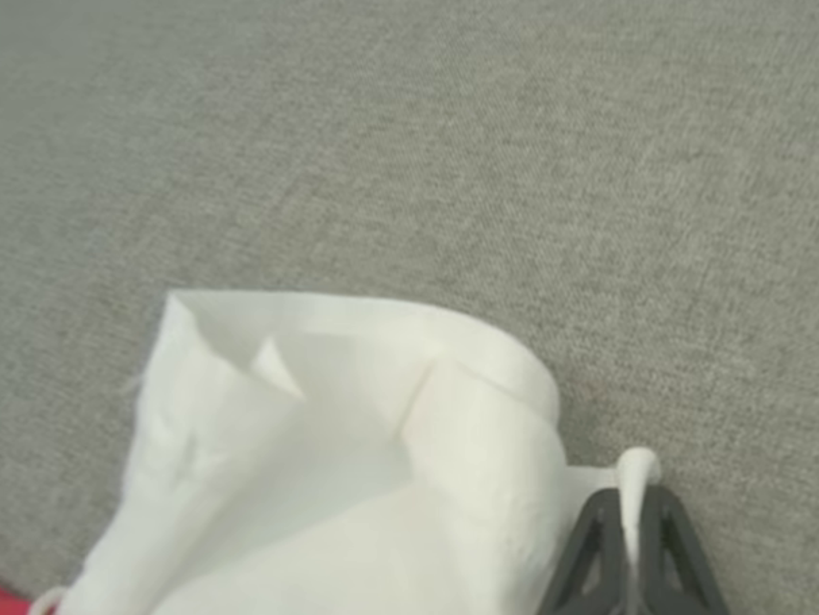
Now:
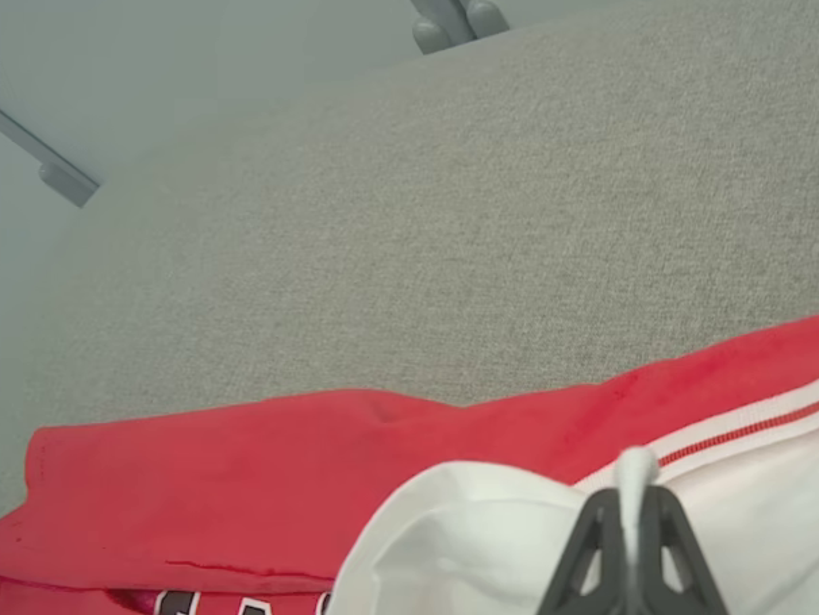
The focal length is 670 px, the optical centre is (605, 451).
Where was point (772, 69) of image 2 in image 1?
[778, 366]
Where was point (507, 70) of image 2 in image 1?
[261, 56]
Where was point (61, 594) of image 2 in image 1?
out of view
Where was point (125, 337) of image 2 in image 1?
out of view
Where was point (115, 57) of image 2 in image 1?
out of view
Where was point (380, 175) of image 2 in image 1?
out of view
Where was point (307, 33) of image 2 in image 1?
out of view
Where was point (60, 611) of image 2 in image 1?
out of view
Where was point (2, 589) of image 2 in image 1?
out of view
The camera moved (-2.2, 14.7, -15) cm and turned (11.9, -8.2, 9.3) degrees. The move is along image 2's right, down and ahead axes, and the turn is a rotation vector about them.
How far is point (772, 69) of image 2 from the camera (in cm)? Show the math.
Same point in image 1: (778, 366)
Lens distortion: small
Without the rotation = (778, 366) rotated by (-11.9, 8.2, -9.3) degrees = (877, 469)
Parallax in y = 469 - 69 = 400 px
Pixels from centre = 469 - 451 = 18 px
Depth = (focal length * move down - pixels from centre * move ahead) / parallax = (670 * 14.7 - 18 * (-15)) / 400 = (9849 - (-270)) / 400 = 10119 / 400 = 25.3 cm
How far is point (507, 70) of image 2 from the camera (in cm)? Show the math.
Same point in image 1: (261, 56)
Lens distortion: small
Without the rotation = (261, 56) rotated by (-11.9, 8.2, -9.3) degrees = (357, 285)
Parallax in y = 285 - 70 = 215 px
Pixels from centre = 285 - 451 = -166 px
Depth = (focal length * move down - pixels from centre * move ahead) / parallax = (670 * 14.7 - (-166) * (-15)) / 215 = (9849 - 2490) / 215 = 7359 / 215 = 34.2 cm
